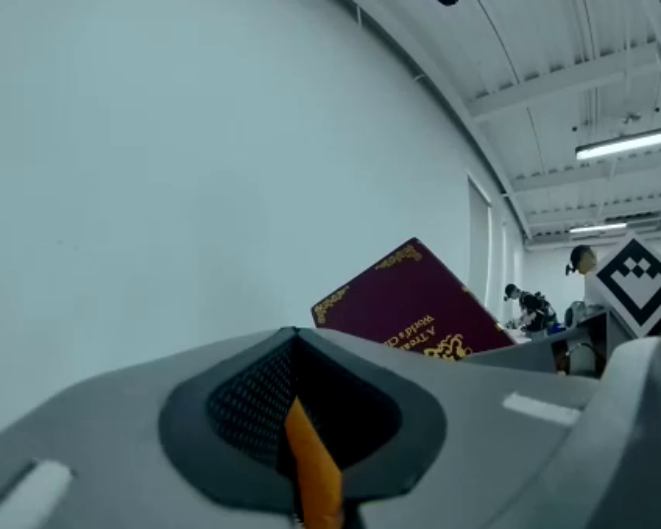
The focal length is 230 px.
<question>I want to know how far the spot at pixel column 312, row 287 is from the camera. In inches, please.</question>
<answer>32.5 in</answer>
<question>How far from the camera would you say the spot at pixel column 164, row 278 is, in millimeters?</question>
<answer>514 mm</answer>
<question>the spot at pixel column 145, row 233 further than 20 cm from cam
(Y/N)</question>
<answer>Y</answer>
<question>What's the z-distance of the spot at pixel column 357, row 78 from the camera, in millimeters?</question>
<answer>950 mm</answer>
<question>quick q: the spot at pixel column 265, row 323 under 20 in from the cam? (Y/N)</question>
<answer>N</answer>
